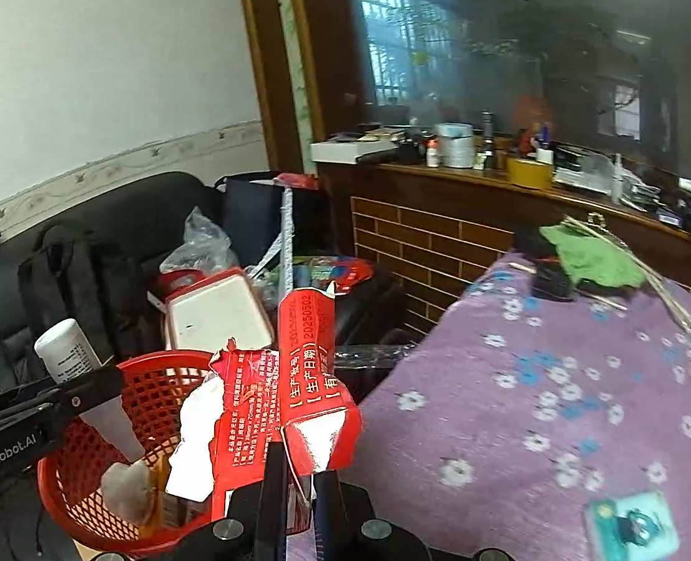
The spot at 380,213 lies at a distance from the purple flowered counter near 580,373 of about 83.5cm.
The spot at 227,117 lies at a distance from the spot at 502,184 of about 114.1cm.
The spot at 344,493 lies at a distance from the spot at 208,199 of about 120.1cm.
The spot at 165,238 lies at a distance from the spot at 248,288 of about 40.9cm.
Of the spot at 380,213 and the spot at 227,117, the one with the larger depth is the spot at 227,117.
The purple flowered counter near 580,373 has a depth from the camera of 33.9cm.
